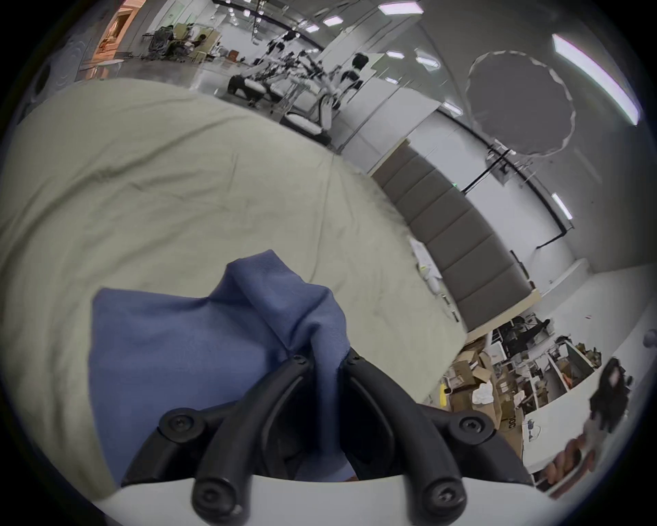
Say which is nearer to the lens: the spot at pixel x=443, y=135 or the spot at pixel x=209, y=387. The spot at pixel x=209, y=387.
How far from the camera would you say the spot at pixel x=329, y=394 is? 3.2 in.
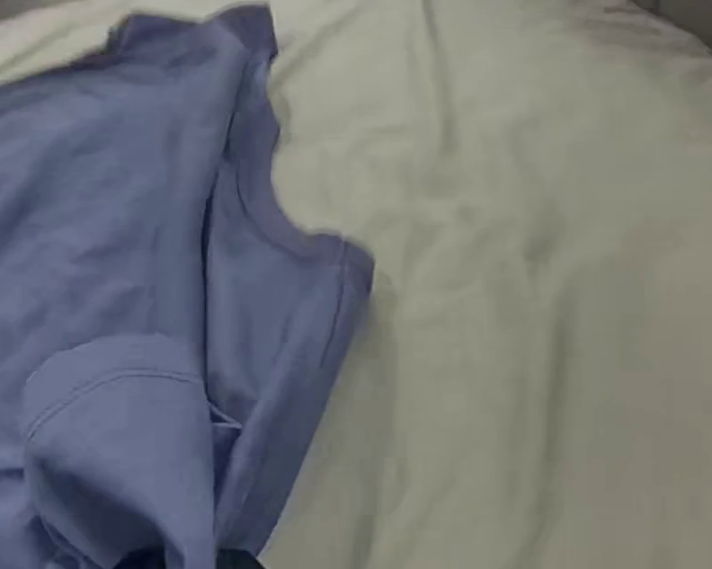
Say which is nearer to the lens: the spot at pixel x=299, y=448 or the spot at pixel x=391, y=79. The spot at pixel x=299, y=448.
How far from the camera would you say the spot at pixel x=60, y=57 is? 19.4 in.
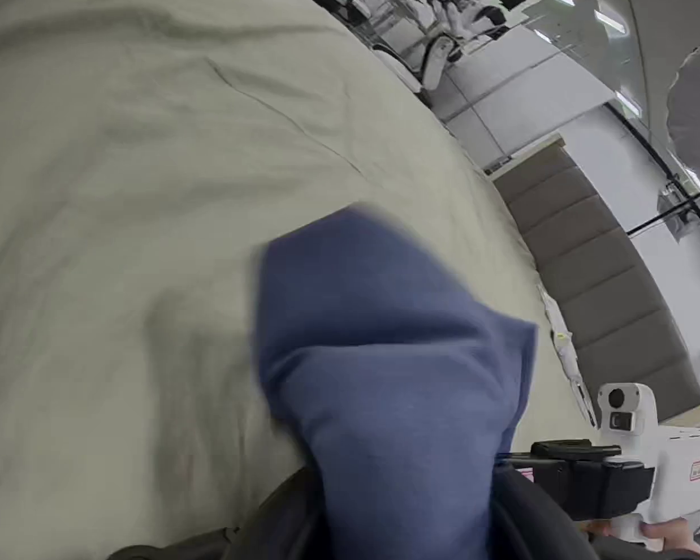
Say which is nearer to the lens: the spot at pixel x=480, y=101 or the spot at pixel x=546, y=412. The spot at pixel x=546, y=412.
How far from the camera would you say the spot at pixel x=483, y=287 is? 15.5 in.
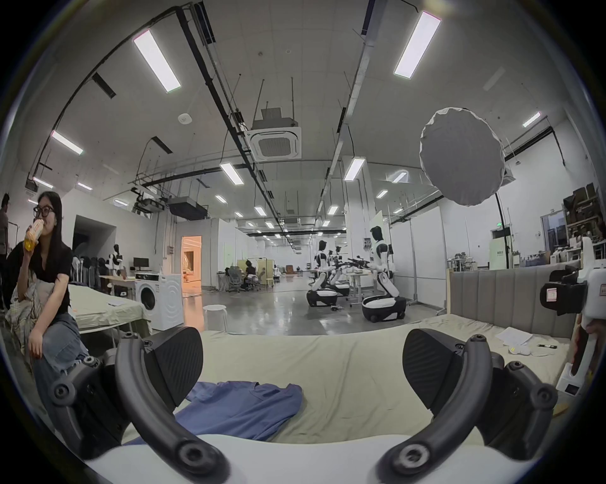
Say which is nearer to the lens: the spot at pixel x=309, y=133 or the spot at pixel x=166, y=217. The spot at pixel x=309, y=133.
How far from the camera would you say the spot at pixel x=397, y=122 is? 174.1 in.
